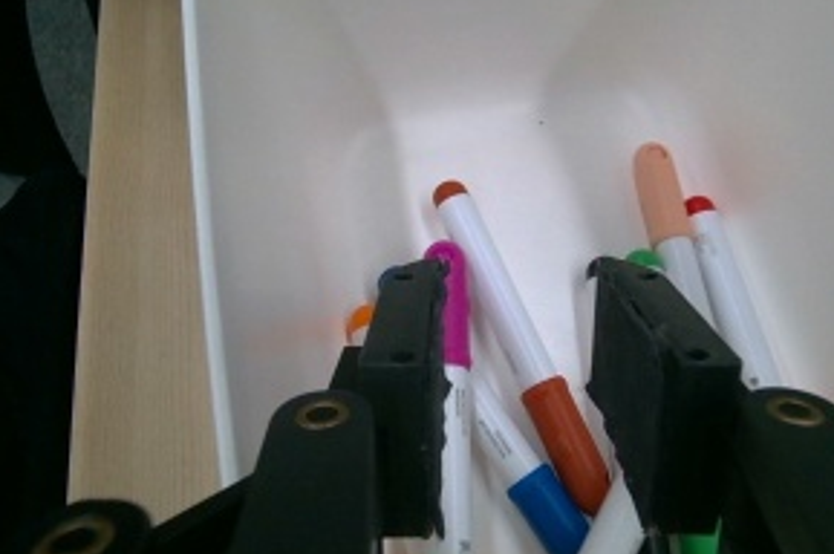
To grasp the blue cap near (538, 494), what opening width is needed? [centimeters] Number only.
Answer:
1.5
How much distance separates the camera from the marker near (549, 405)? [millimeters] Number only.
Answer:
212
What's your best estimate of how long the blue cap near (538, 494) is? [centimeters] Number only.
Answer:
2.7
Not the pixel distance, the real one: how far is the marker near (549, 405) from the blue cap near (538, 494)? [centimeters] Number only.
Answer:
2.9
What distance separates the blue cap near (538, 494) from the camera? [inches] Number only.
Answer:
7.8
